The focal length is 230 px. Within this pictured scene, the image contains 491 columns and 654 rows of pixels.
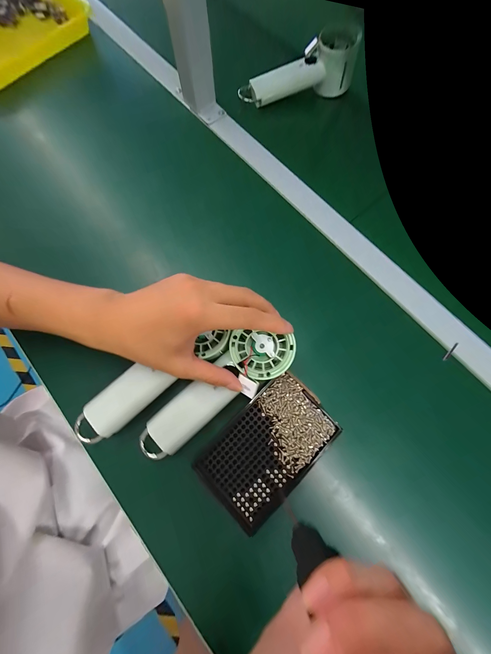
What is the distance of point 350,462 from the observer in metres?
0.47

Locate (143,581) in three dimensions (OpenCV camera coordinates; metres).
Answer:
(-0.132, 0.327, 0.298)

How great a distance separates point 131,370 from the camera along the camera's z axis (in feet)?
0.79

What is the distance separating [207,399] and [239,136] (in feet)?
1.50

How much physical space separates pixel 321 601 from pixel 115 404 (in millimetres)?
217

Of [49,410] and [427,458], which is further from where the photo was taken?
[427,458]

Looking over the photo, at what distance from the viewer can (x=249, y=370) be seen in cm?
22.7

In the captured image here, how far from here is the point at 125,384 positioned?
23.9 centimetres

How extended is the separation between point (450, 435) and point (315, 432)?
345mm

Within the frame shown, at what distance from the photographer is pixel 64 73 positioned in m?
0.43

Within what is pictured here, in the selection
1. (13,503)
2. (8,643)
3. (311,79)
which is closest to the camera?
(8,643)

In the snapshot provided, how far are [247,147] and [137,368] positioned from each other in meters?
0.46

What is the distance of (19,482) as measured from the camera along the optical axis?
0.24 meters

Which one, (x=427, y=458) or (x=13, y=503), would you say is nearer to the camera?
(x=13, y=503)

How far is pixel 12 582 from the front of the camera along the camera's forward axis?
8.20 inches

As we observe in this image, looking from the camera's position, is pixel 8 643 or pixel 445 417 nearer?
pixel 8 643

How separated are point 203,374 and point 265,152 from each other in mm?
492

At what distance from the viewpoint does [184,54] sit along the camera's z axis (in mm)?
348

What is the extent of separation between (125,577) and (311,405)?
12.35 inches

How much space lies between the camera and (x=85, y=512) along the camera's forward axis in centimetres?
28.6

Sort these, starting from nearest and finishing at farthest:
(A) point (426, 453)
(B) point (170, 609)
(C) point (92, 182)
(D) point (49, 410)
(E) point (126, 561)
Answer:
(E) point (126, 561), (D) point (49, 410), (A) point (426, 453), (C) point (92, 182), (B) point (170, 609)

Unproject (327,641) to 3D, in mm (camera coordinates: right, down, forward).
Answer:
(34, 132, 98)

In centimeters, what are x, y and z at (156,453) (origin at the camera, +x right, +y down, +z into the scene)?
(-9.4, 13.4, 24.6)
